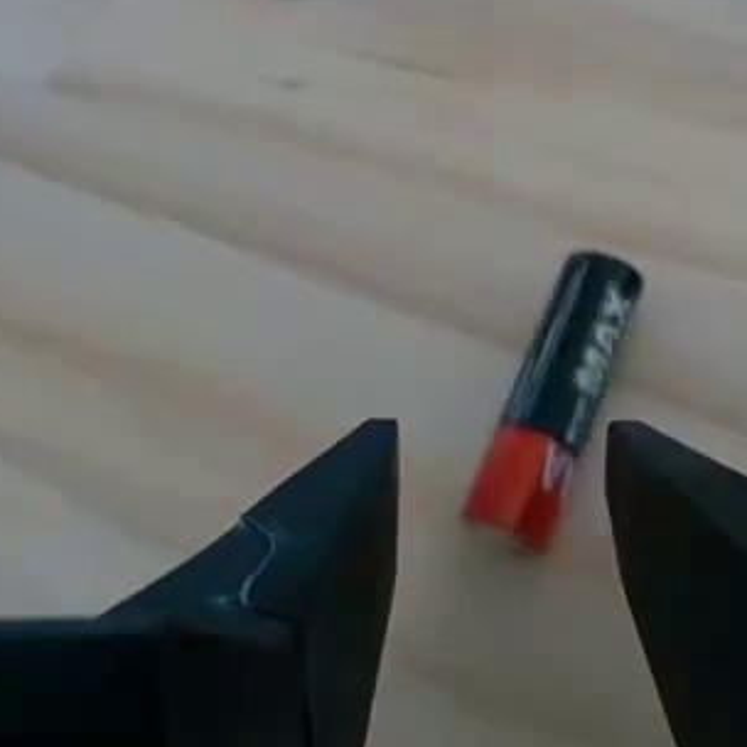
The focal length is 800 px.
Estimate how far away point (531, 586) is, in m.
0.125
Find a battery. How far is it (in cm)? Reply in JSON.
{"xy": [566, 372], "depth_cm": 12.6}
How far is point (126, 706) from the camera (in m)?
0.036
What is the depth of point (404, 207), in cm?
16.1
